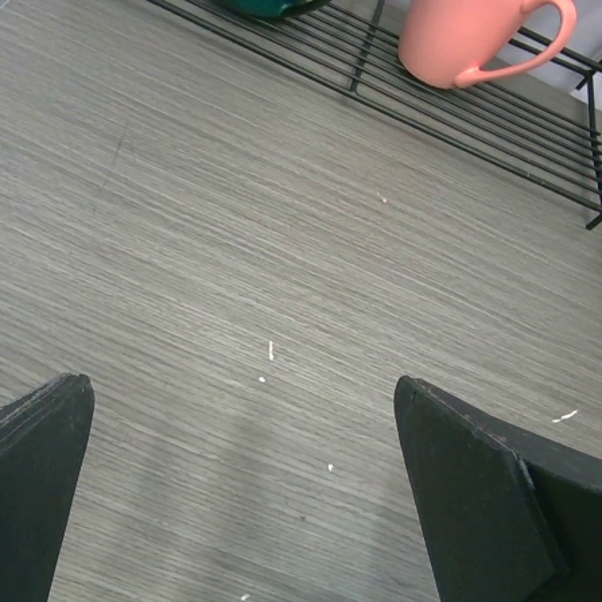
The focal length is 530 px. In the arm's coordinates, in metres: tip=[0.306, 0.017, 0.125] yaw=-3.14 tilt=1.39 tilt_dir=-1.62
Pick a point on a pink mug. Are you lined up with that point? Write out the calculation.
Pink mug: pixel (451, 37)
Where the gripper would land if lowered vertically: (183, 477)
Offset right in the image: about 0.155 m
Offset up in the image: about 0.289 m
Image right, in the arm's axes = (cos(yaw), sin(yaw)) = (cos(-3.14), sin(-3.14)) = (-1.000, -0.002)
Image up, in the arm's axes = (-sin(yaw), cos(yaw)) = (0.002, -1.000)
Move = offset right * image right + offset up * image up = 0.155 * (-1.000, -0.002) + 0.289 * (0.002, -1.000) = (-0.154, -0.289) m
New position = tip + move = (0.306, 0.017) + (-0.154, -0.289) = (0.152, -0.272) m
Distance to move = sqrt((-0.154)^2 + (-0.289)^2) = 0.327 m
Lined up (within 0.02 m)? 0.327 >= 0.02, so no
